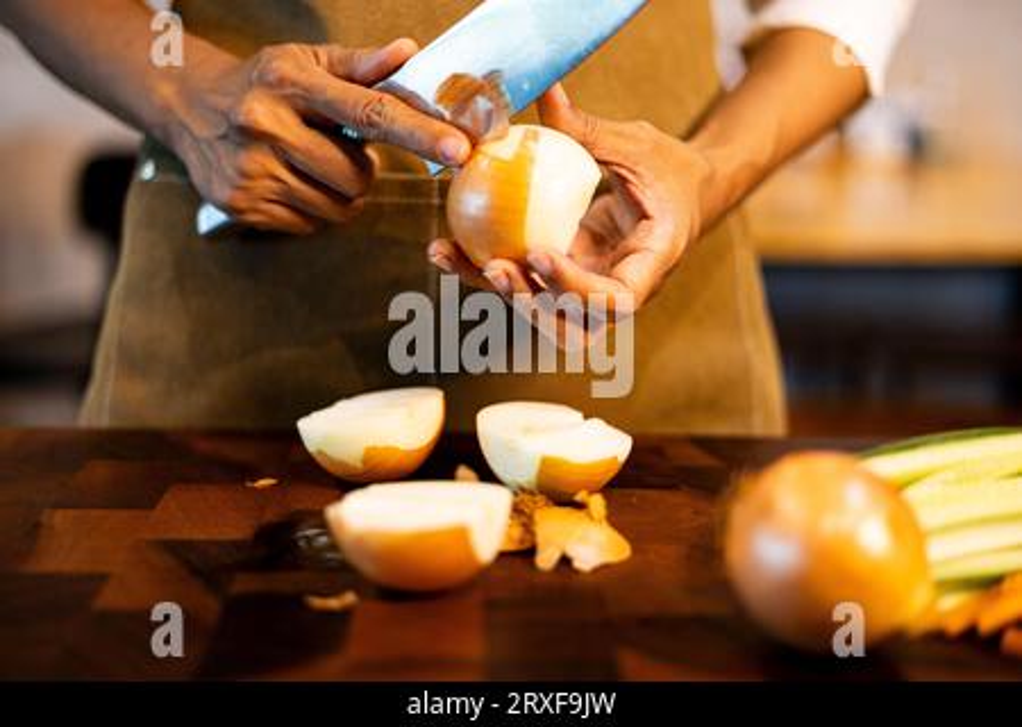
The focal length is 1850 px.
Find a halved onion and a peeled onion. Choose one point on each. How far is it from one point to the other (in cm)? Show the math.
Halved onion: at (421, 532), depth ~ 75.2 cm
Peeled onion: at (825, 550), depth ~ 70.7 cm
Difference in the image plane ~ 15.7 cm
Depth difference = 75.2 - 70.7 = 4.5 cm
Total distance = sqrt(difference in the image plane**2 + depth difference**2) = sqrt(15.7**2 + 4.5**2) = 16.3 cm
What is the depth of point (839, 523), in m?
0.707
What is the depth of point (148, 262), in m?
1.046
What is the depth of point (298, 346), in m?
1.031
